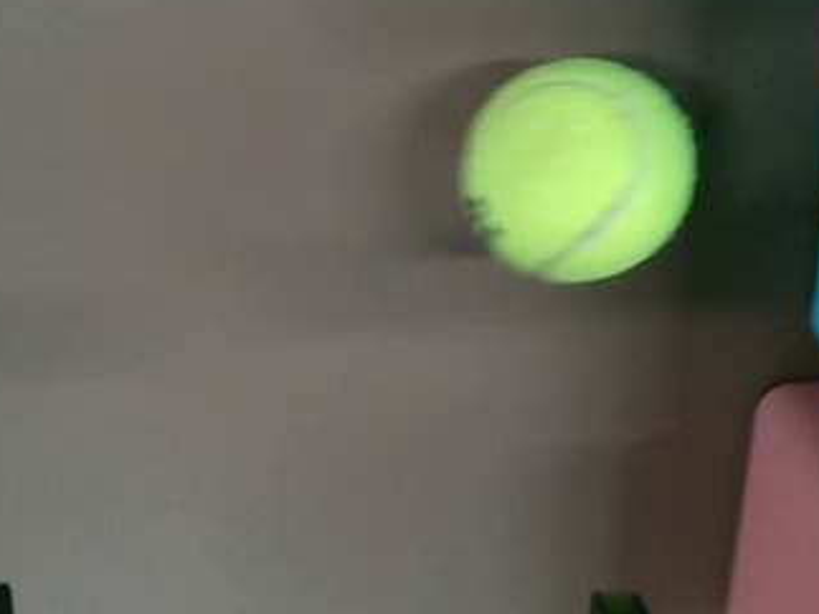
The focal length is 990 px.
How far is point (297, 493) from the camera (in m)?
0.38
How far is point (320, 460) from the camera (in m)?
0.37
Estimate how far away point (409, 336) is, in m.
0.35
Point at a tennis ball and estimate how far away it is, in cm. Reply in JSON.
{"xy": [579, 150], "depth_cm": 27.8}
